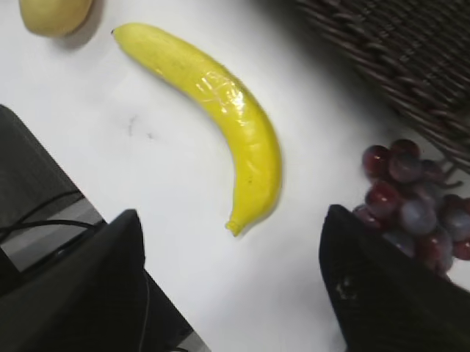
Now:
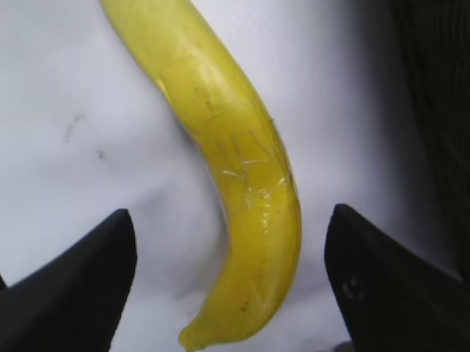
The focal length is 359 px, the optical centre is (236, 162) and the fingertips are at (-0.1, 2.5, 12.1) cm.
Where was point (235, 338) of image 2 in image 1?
[257, 208]
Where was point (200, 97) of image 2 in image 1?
[177, 65]
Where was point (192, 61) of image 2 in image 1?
[167, 50]
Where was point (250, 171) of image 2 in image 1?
[219, 94]
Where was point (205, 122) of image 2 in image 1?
[184, 78]
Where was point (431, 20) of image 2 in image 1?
out of view
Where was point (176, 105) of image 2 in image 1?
[168, 76]
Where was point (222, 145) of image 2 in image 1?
[198, 86]
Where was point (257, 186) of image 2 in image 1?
[226, 100]
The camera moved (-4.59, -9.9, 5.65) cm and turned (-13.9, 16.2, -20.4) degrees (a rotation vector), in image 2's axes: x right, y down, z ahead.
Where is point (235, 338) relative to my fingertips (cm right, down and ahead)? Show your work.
Match in image 1: (257, 208)
Lens distortion: small
Without the rotation = (257, 208) rotated by (13.9, -16.2, 20.4) degrees = (154, 108)
Shift in y = 108 − 338 = -230 px
Pixels from centre = 108 − 162 = -54 px
Depth = (focal length × move down − pixels from centre × move ahead) ÷ shift = (359 × (-9.9) − (-54) × 5.65) ÷ (-230) = (-3554.1 − (-305.1)) ÷ (-230) = -3249 ÷ (-230) = 14.1 cm
Right of the camera = (x − centre x) × depth ÷ focal length = (235 − 236) × 14.1 ÷ 359 = 0.0 cm
Down from the camera = (y − centre y) × depth ÷ focal length = (338 − 162) × 14.1 ÷ 359 = 6.9 cm
From the fingertips = (right, down, depth) − fingertips = (0.0, 6.9, 14.1) − (-0.1, 2.5, 12.1) = (0.1, 4.4, 2.0) cm
Between the fingers? no
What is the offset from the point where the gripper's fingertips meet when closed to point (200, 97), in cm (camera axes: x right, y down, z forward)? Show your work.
Match in image 1: (177, 65)
Lens distortion: small
Without the rotation = (177, 65) rotated by (13.9, -16.2, 20.4) degrees = (117, -87)
Shift in y = -87 − 97 = -184 px
Pixels from centre = -87 − 162 = -249 px
Depth = (focal length × move down − pixels from centre × move ahead) ÷ shift = (359 × (-9.9) − (-249) × 5.65) ÷ (-184) = (-3554.1 − (-1406.85)) ÷ (-184) = -2147.25 ÷ (-184) = 11.7 cm
Right of the camera = (x − centre x) × depth ÷ focal length = (200 − 236) × 11.7 ÷ 359 = -1.2 cm
Down from the camera = (y − centre y) × depth ÷ focal length = (97 − 162) × 11.7 ÷ 359 = -2.1 cm
From the fingertips = (right, down, depth) − fingertips = (-1.2, -2.1, 11.7) − (-0.1, 2.5, 12.1) = (-1.1, -4.6, -0.4) cm
Between the fingers? no
